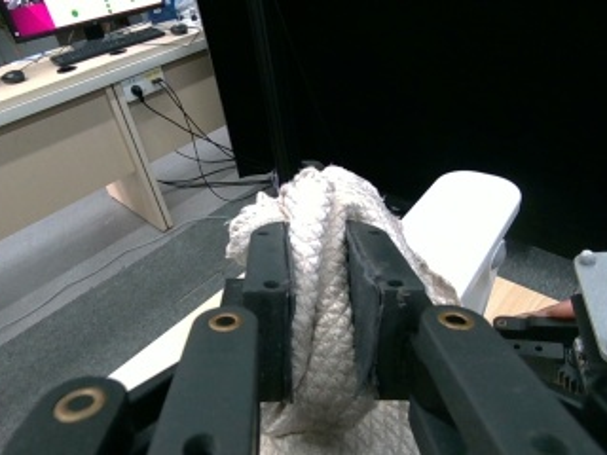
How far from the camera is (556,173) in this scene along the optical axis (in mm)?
1109

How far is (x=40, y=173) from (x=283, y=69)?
0.922 metres

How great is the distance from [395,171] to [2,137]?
1.290 meters

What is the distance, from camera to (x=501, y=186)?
0.186 meters

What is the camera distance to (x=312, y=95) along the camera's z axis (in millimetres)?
1479

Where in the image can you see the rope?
(317, 275)

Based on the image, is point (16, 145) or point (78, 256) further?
point (78, 256)

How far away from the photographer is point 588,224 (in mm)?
1136

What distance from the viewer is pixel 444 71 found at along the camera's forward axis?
1125mm

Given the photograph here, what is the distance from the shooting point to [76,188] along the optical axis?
1499 mm

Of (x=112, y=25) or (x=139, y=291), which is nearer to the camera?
(x=139, y=291)

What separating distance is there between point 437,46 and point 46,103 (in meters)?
1.193

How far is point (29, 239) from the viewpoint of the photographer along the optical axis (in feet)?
6.379

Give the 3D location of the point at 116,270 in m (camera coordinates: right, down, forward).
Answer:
(-0.778, 0.178, 1.670)

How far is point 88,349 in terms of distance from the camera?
135.0 cm

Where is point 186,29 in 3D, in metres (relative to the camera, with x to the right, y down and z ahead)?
(-0.477, -0.809, 1.650)

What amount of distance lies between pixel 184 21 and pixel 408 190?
117.4 centimetres

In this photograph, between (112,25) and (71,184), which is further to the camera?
(112,25)
